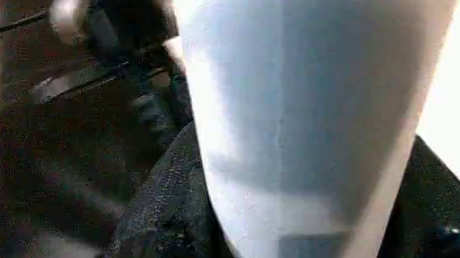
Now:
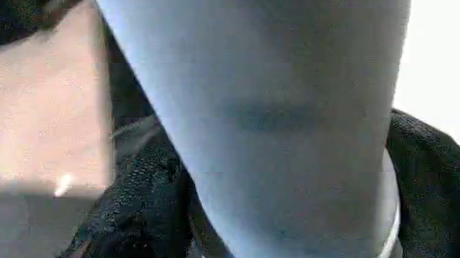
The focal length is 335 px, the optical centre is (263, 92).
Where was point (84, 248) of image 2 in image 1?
on the gripper
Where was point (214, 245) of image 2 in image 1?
on the gripper
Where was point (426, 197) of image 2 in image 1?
on the gripper
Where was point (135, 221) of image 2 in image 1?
on the gripper
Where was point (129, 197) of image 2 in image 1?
on the gripper
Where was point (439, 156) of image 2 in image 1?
on the gripper
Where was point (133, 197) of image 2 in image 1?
on the gripper
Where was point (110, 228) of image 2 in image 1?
on the gripper
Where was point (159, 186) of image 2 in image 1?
on the gripper
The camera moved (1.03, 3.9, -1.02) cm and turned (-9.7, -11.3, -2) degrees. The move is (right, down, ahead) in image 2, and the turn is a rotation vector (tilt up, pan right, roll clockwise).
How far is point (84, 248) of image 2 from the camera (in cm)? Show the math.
Match in image 1: it moves with the camera, so can't triangulate
Estimated depth ≈ 5.6 cm
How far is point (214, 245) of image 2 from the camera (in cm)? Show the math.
Match in image 1: it moves with the camera, so can't triangulate
Estimated depth ≈ 7.5 cm
